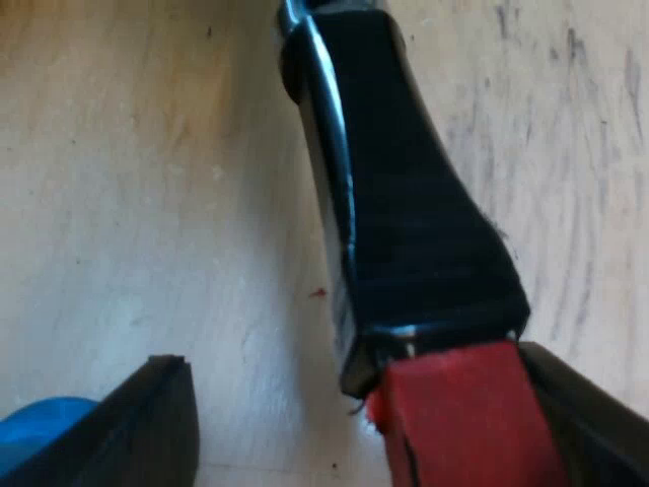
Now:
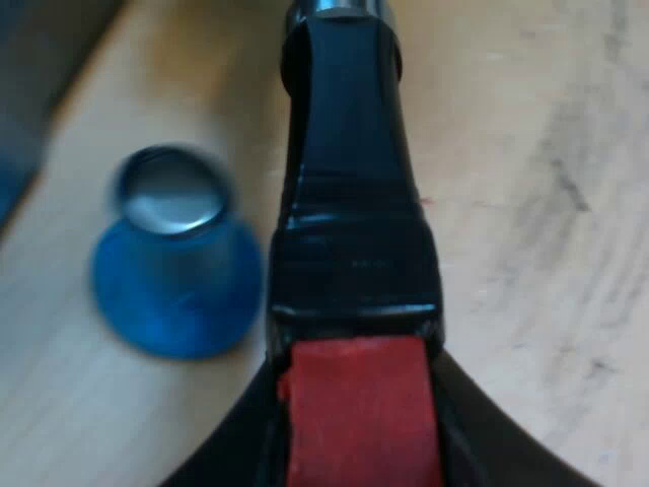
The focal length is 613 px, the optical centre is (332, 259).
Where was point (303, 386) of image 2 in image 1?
moved
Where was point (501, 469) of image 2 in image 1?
on the gripper
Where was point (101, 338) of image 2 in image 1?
out of view
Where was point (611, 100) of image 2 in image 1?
[506, 88]
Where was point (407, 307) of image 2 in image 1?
moved
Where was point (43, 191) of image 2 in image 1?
out of view
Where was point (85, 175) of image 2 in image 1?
out of view
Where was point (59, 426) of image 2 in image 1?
out of view
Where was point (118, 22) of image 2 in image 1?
out of view
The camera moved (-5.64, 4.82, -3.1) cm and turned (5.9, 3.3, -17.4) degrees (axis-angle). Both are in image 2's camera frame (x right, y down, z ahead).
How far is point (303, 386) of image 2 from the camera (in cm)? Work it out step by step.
Match in image 1: it moved, so can't triangulate
Estimated depth ~ 8.7 cm
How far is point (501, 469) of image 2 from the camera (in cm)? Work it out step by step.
Match in image 1: it moves with the camera, so can't triangulate
Estimated depth ~ 7.5 cm
